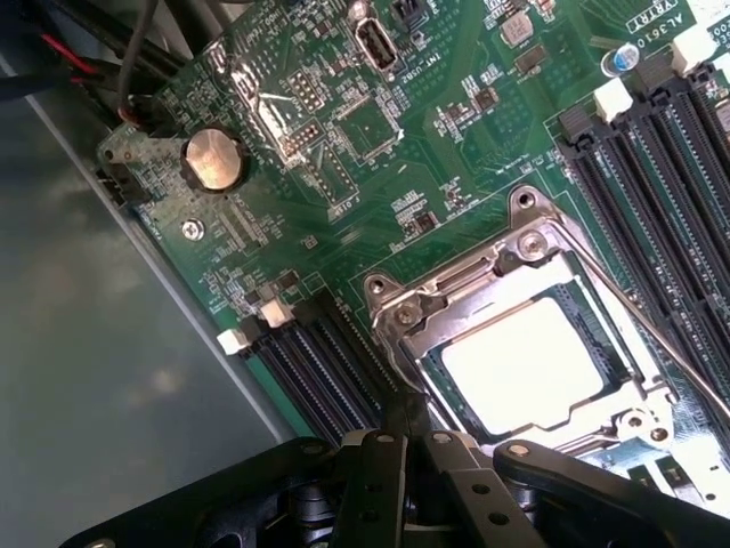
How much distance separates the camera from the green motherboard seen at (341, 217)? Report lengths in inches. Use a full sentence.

In this image, the depth of the green motherboard seen at (341, 217) is roughly 6.0 in.

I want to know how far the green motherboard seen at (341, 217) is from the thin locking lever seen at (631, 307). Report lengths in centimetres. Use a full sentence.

In the real scene, the green motherboard seen at (341, 217) and the thin locking lever seen at (631, 307) are separated by 9.7 cm, point to point.

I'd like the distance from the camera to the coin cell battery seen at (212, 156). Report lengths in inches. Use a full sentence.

In this image, the depth of the coin cell battery seen at (212, 156) is roughly 5.8 in.

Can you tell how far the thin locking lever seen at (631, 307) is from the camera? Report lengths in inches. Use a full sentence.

From where the picture was taken, the thin locking lever seen at (631, 307) is about 5.5 in away.

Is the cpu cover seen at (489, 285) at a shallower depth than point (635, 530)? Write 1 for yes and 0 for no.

0

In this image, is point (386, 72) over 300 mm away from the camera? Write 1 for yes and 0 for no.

0

